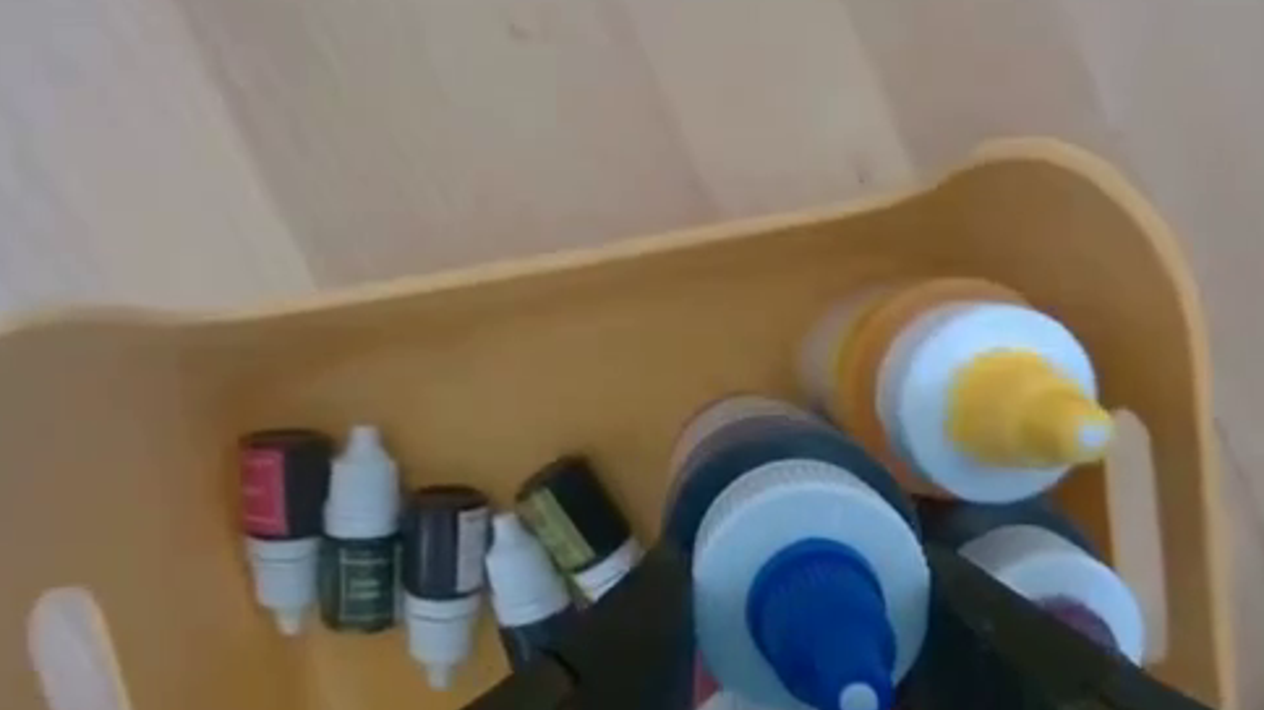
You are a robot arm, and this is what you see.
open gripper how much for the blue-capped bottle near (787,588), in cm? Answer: 3 centimetres.
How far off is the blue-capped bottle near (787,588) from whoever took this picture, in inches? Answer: 3 inches.
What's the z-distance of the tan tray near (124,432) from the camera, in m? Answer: 0.16 metres.
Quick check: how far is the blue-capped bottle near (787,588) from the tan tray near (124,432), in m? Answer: 0.14 metres.
